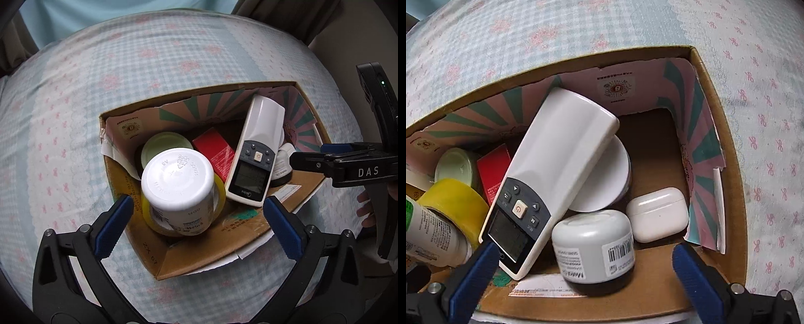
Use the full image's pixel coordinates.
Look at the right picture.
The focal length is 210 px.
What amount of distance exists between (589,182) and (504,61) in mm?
230

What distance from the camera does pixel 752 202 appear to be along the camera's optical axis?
0.609ft

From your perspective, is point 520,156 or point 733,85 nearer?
point 520,156

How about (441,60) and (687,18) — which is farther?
(441,60)

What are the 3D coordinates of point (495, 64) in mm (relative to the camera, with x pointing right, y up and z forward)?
(-156, 149, 248)

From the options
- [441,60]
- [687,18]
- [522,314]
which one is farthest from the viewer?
[441,60]

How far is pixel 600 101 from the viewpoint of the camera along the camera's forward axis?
0.172 meters

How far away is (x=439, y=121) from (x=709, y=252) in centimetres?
25.7

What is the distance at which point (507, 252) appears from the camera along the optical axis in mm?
145

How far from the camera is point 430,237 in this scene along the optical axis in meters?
0.118

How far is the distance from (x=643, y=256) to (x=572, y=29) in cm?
28.6

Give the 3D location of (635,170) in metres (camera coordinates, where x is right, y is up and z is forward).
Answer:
(0.029, -0.008, 0.199)

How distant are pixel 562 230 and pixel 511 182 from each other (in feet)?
0.183

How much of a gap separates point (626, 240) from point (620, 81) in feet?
0.376

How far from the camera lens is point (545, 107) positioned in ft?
0.470

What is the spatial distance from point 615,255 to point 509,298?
91 mm

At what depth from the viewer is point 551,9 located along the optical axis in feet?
0.831

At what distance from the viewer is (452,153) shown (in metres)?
0.180

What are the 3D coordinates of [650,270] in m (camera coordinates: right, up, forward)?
(0.037, -0.082, 0.141)

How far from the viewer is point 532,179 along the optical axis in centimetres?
14.1

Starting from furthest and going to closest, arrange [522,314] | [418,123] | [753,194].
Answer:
[753,194] > [418,123] > [522,314]

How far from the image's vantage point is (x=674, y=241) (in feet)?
0.589
